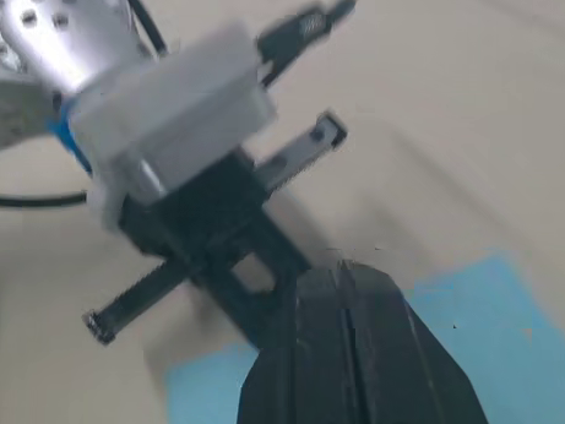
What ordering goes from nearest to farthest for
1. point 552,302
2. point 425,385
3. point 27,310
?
1. point 425,385
2. point 552,302
3. point 27,310

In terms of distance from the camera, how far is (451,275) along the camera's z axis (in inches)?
7.91

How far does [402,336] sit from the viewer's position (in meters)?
0.068

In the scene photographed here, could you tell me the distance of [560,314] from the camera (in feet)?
0.579

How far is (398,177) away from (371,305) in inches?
7.17

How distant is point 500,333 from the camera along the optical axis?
0.178 metres

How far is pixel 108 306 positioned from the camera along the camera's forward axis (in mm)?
171

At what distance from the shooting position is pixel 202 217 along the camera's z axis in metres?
0.156

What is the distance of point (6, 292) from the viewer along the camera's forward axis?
264 millimetres

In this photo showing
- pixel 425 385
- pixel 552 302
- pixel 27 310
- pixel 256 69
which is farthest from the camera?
pixel 27 310

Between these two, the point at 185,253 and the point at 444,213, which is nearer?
the point at 185,253

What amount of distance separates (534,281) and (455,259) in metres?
0.033

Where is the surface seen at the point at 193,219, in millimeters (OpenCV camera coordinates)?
(-29, 3, 155)

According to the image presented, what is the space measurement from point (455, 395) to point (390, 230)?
16.7cm

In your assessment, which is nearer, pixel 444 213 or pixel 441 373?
pixel 441 373

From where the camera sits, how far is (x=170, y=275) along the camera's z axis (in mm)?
171

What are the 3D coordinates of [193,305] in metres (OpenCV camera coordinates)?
(-0.041, 0.043, 0.221)

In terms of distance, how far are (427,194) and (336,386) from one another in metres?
0.187

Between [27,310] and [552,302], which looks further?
[27,310]

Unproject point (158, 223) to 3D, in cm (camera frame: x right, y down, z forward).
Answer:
(-3.9, 0.4, 15.2)

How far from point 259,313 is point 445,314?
77 mm

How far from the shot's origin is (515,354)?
17.2cm

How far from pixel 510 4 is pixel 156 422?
1.107ft
